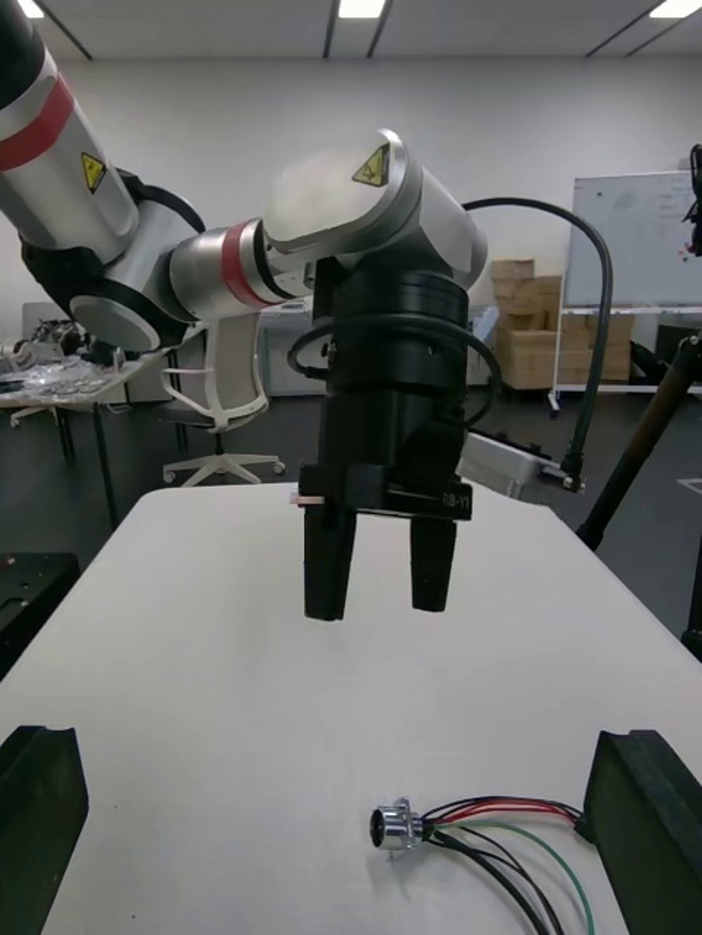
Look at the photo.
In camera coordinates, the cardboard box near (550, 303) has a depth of 5048 mm.
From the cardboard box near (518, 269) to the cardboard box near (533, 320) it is 469 mm.
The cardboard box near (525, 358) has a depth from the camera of 4940 mm.
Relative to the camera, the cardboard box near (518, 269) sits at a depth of 5079 mm.
